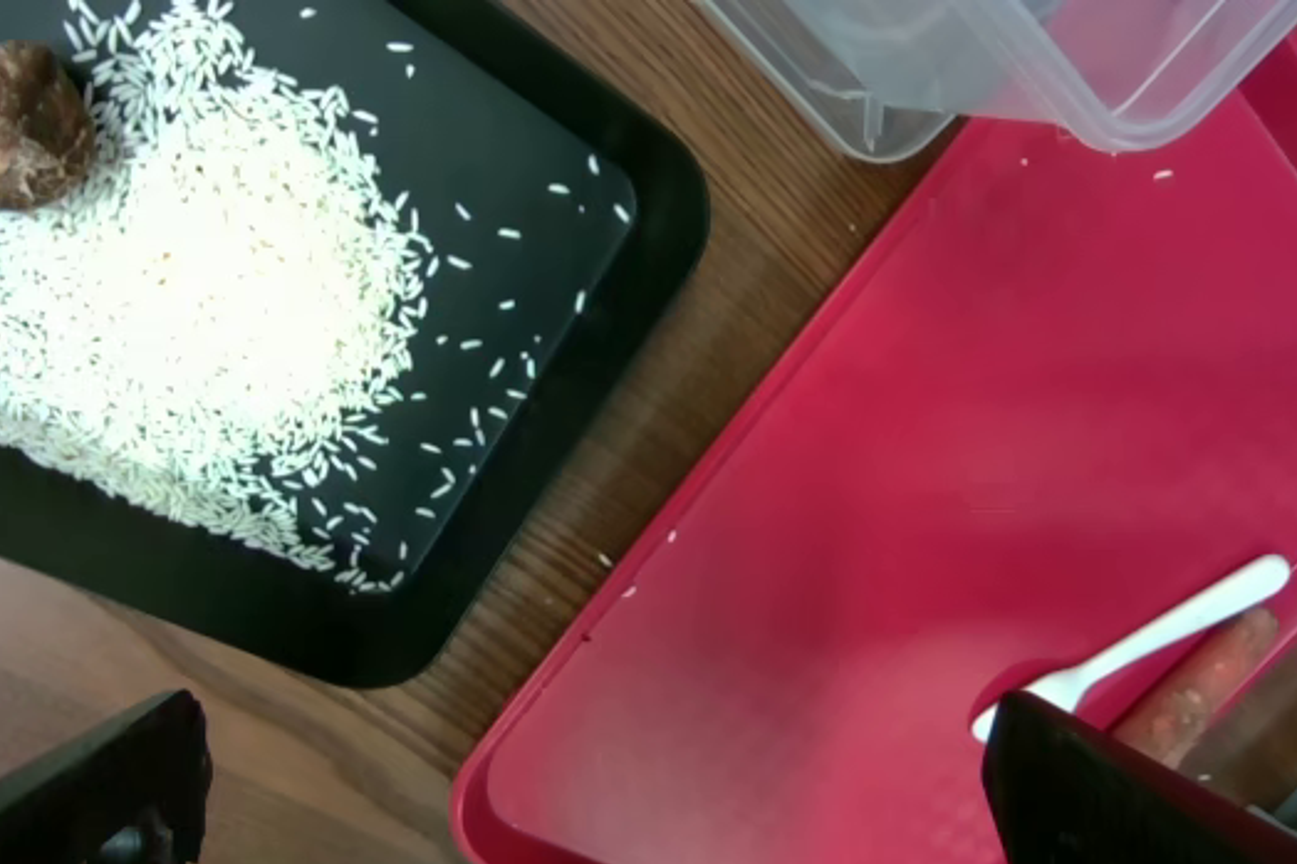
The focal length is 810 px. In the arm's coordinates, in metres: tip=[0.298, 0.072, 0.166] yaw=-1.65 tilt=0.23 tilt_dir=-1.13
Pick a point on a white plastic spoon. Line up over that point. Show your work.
White plastic spoon: pixel (1253, 583)
Spot straight below the gripper: (493, 370)
Offset right in the picture ≈ 0.335 m
Offset up in the picture ≈ -0.109 m
Picture right, in the arm's axes = (cos(yaw), sin(yaw)) = (cos(-1.65), sin(-1.65)) = (-0.079, -0.997)
Picture up, in the arm's axes = (-sin(yaw), cos(yaw)) = (0.997, -0.079)
Move = offset right × picture right + offset up × picture up = 0.335 × (-0.079, -0.997) + (-0.109) × (0.997, -0.079) = (-0.135, -0.325) m
Goal = tip + move = (0.298, 0.072) + (-0.135, -0.325) = (0.163, -0.253) m
Distance to move = √((-0.135)² + (-0.325)²) = 0.352 m
Lined up before the move (within 0.02 m)? 0.352 ≥ 0.02, so no
